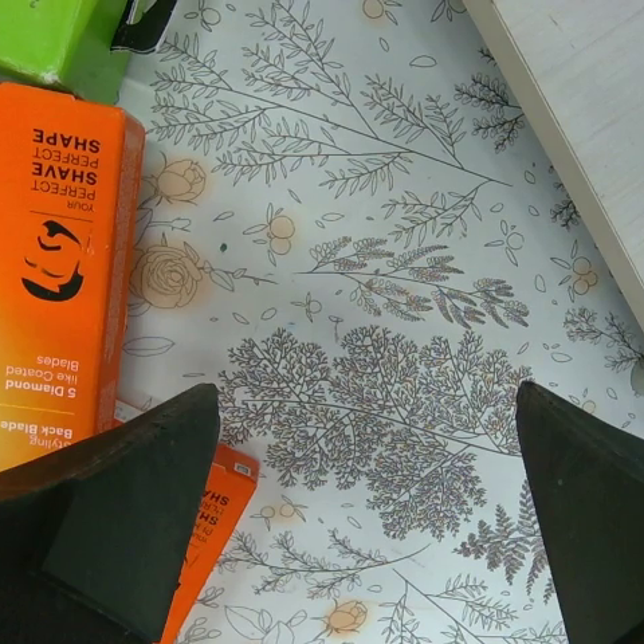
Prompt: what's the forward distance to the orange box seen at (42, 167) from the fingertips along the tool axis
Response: About 6.0 centimetres along the axis.

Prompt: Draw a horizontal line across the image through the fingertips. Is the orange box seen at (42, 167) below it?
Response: No.

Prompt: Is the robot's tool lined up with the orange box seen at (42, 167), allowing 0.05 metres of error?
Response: No.

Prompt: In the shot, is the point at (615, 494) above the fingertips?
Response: No.

